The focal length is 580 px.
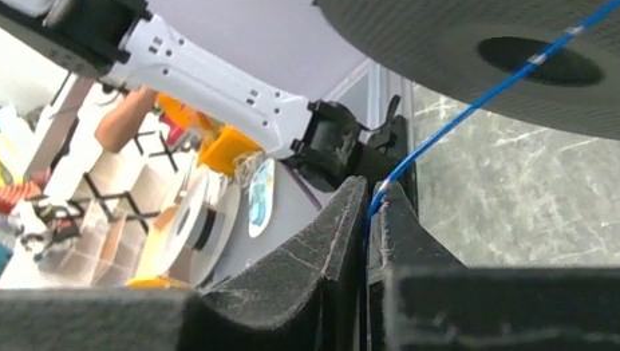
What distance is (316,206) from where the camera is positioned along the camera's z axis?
858mm

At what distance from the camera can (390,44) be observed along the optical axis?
26.3 centimetres

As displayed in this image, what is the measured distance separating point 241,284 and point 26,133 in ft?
11.294

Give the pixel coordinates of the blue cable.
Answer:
(513, 79)

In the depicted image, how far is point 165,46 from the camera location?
573 millimetres

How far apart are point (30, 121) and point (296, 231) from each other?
2880mm

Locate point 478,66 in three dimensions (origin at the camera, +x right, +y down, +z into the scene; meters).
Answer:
(0.077, -0.050, 0.255)

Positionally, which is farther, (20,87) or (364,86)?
(20,87)

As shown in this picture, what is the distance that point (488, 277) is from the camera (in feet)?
0.111

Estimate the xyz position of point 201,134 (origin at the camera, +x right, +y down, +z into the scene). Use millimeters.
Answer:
(-211, -83, 1191)

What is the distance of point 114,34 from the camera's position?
55.1cm

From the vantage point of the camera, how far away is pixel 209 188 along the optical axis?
1199mm

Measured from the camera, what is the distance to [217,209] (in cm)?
115.0

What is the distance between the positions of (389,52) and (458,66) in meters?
0.034

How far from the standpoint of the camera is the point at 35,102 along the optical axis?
344.7 centimetres

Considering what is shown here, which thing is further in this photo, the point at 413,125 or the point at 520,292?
the point at 413,125

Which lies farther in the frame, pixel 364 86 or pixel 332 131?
pixel 364 86

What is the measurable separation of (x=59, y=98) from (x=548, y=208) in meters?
0.869
